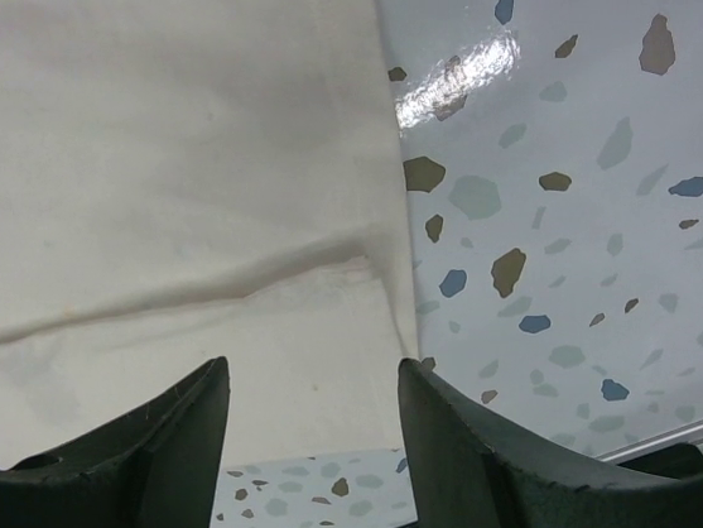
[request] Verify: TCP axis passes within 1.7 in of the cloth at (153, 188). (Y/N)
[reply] N
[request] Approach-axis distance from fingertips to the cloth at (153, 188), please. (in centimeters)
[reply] 9 cm forward.
